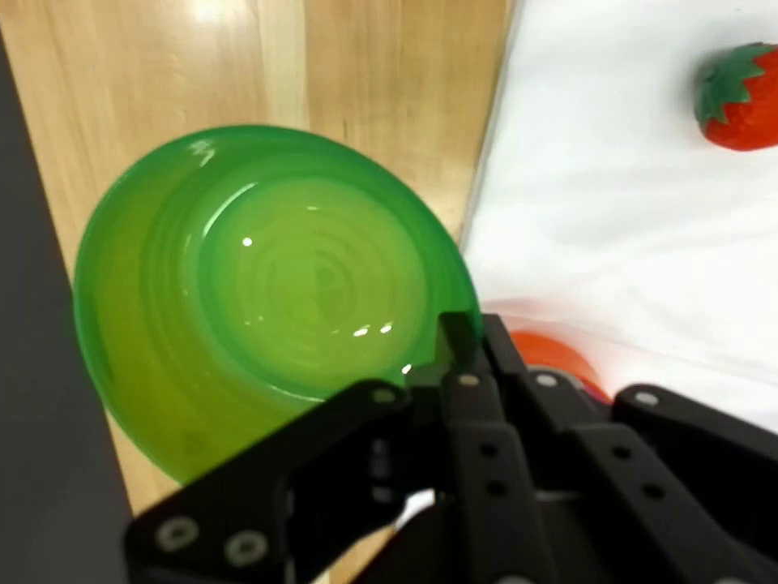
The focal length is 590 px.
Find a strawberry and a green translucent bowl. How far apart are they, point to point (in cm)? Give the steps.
Strawberry: pixel (758, 96), depth ≈ 25.1 cm
Green translucent bowl: pixel (272, 272), depth ≈ 21.1 cm
Difference across the image ≈ 21.3 cm
Depth difference = 25.1 - 21.1 = 4.0 cm
Total distance = √(difference across the image² + depth difference²) = √(21.3² + 4.0²) = 21.7 cm
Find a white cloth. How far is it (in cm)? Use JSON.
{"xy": [686, 252], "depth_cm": 32.3}
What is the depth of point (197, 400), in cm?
21.1
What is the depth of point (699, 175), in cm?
30.4
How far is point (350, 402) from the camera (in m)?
0.12
